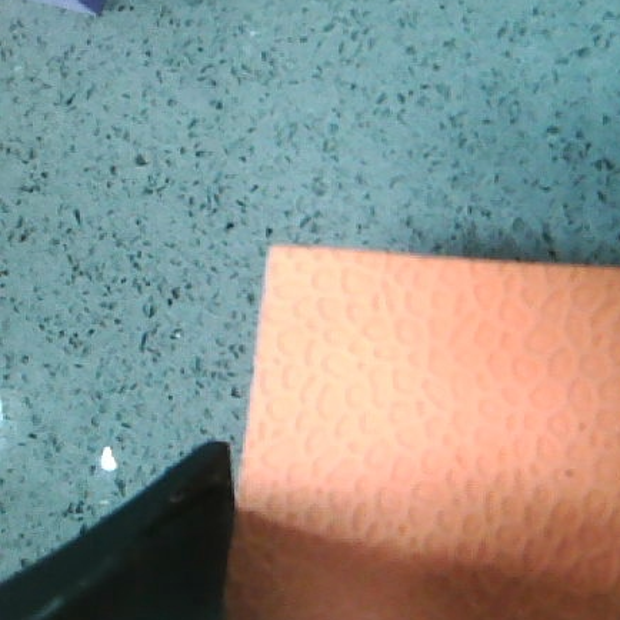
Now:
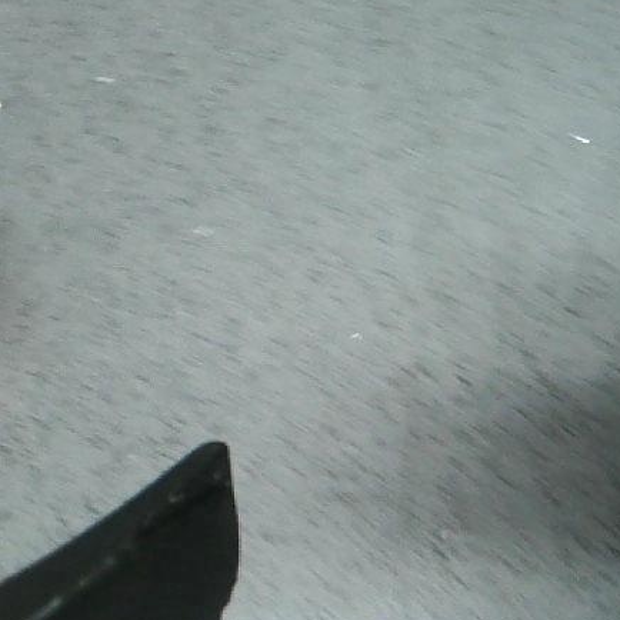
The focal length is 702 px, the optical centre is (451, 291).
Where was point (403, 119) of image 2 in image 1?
out of view
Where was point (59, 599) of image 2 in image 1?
on the gripper
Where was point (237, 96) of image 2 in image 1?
out of view
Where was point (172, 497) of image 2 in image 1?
on the gripper
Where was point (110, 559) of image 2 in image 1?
on the gripper
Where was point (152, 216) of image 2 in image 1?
out of view
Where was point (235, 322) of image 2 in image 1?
out of view
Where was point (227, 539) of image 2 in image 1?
on the gripper
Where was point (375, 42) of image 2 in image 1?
out of view
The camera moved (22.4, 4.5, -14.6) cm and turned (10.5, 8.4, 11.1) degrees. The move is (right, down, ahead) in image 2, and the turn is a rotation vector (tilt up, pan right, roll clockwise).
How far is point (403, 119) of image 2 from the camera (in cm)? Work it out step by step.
Same point in image 1: out of view, so can't triangulate
Depth: about 30.7 cm
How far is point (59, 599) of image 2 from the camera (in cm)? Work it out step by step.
Same point in image 1: it moves with the camera, so can't triangulate
Depth: about 7.2 cm
